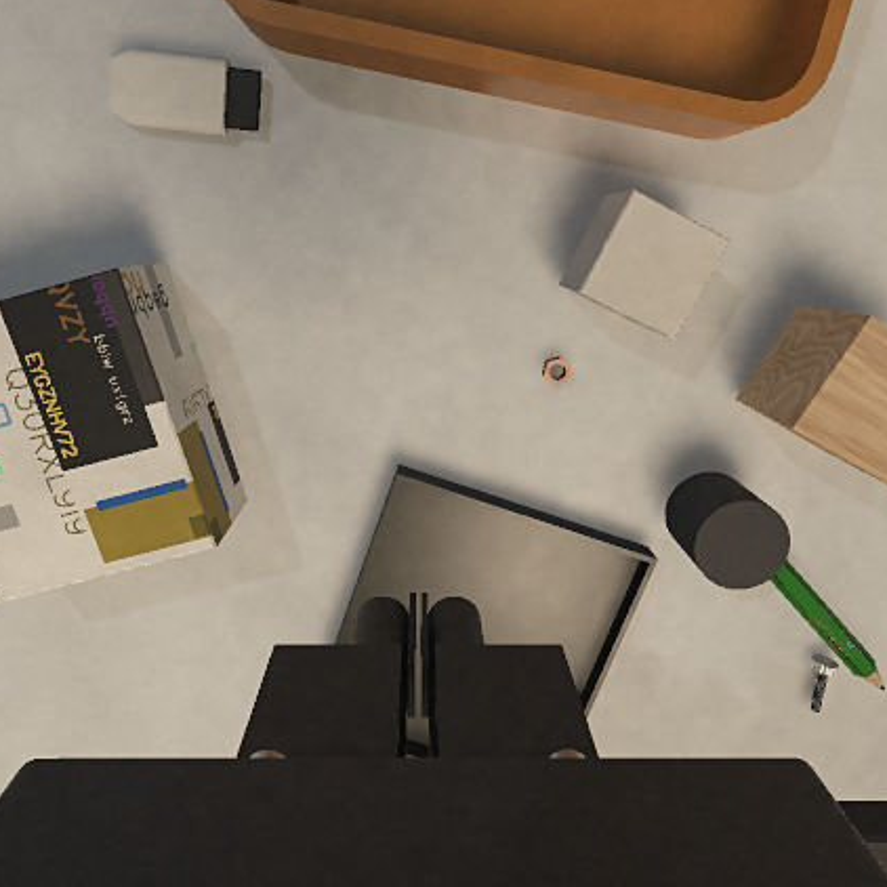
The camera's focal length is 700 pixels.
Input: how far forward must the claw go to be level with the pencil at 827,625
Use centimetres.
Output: 13.3 cm
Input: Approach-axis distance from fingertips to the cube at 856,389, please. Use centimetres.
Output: 10.3 cm
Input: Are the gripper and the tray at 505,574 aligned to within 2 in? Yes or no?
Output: no
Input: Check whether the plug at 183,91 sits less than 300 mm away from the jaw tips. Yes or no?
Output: yes
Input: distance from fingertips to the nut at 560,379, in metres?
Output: 0.153 m
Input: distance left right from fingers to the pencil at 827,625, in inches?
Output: right 6.6 in
